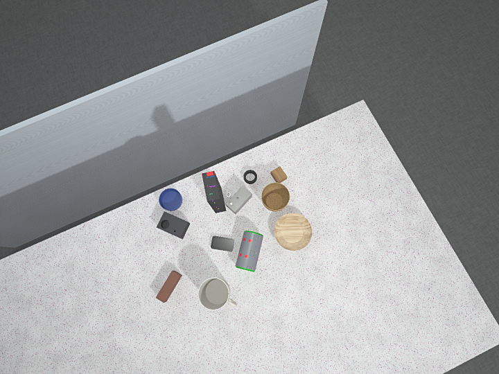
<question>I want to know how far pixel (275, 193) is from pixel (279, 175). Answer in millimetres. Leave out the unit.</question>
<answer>65</answer>
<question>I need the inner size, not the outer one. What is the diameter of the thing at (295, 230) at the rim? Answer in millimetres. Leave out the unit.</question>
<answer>123</answer>
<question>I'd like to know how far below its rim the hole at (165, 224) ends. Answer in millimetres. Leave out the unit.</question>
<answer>24</answer>
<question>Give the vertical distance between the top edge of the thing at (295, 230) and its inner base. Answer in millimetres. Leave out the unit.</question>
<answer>24</answer>
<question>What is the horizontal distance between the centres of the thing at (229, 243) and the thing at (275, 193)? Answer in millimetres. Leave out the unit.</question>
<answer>228</answer>
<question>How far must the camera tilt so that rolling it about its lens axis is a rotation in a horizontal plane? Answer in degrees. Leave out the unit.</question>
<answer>14</answer>
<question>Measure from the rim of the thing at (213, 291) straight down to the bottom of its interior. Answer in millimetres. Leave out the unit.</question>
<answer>109</answer>
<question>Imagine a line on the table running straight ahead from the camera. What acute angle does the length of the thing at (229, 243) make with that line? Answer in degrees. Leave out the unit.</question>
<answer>77</answer>
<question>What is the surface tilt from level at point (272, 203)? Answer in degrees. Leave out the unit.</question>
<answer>1</answer>
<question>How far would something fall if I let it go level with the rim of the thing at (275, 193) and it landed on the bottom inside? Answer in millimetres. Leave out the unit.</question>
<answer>76</answer>
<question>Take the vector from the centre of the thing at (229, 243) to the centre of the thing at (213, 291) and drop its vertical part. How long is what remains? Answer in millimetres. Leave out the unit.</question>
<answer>154</answer>
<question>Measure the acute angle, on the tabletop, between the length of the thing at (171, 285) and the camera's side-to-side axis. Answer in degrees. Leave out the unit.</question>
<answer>60</answer>
